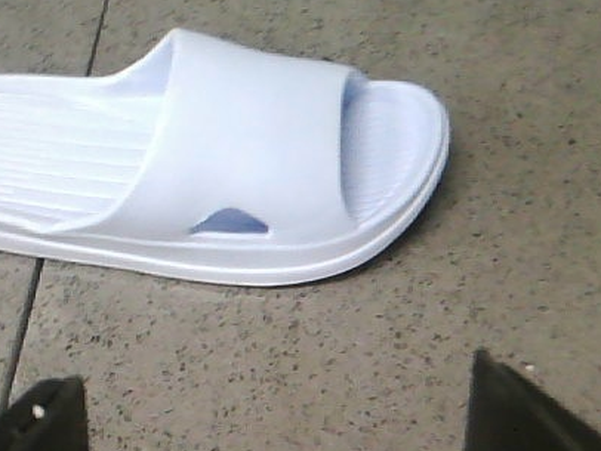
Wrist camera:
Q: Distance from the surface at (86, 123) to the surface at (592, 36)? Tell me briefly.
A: approx 26.4 cm
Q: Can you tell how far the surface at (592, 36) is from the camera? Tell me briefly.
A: Looks like 39.4 cm.
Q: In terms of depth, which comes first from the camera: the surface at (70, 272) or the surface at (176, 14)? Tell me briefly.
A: Going with the surface at (70, 272).
